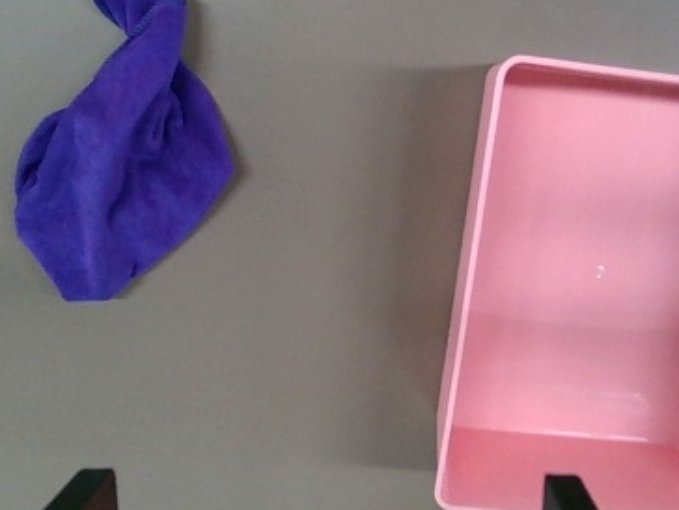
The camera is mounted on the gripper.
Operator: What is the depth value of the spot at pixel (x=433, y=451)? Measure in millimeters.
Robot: Close to 622 mm.
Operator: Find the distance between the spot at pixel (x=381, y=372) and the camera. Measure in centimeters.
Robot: Close to 60.1 cm.
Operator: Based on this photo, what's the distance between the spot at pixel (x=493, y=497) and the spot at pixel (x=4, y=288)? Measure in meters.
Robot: Estimated: 0.414 m.
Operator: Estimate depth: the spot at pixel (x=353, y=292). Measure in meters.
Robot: That's 0.581 m.
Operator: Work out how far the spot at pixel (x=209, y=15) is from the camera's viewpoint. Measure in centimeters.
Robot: Looks like 52.1 cm.
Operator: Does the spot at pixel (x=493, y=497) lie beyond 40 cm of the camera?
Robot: Yep
